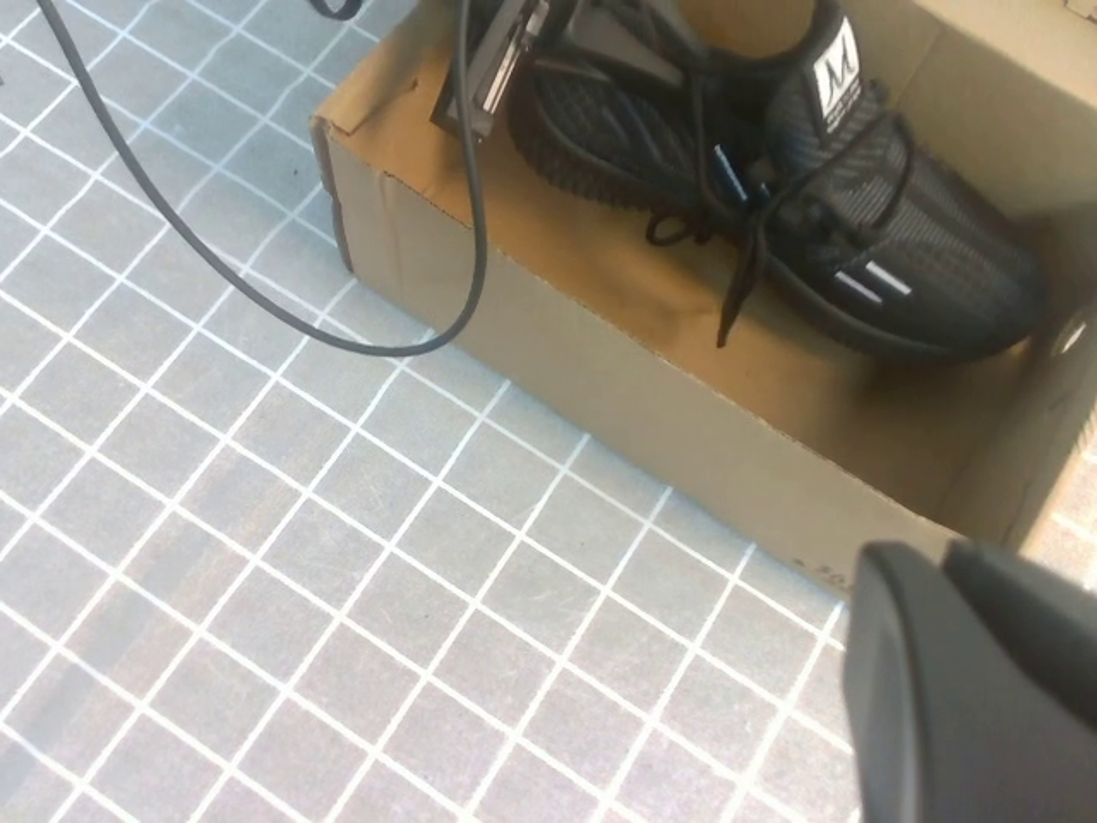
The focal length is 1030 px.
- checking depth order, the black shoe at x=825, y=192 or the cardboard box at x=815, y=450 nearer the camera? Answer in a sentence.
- In the depth comparison of the black shoe at x=825, y=192 and the cardboard box at x=815, y=450, the closer one is the black shoe.
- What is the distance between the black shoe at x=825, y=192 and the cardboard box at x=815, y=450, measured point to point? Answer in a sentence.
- A string stretched from the black shoe at x=825, y=192 to the cardboard box at x=815, y=450 would measure 144 millimeters.
